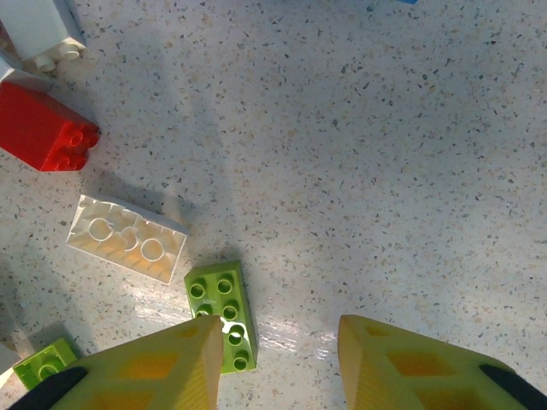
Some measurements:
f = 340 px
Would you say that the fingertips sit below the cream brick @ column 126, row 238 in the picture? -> Yes
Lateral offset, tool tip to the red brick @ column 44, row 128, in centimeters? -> left by 12.2
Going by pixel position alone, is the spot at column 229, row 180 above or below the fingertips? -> Above
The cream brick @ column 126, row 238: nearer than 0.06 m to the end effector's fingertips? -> No
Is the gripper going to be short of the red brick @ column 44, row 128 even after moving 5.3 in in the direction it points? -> No
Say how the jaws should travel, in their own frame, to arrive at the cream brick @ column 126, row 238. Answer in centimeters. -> left by 8.6; down by 2.7; forward by 9.4
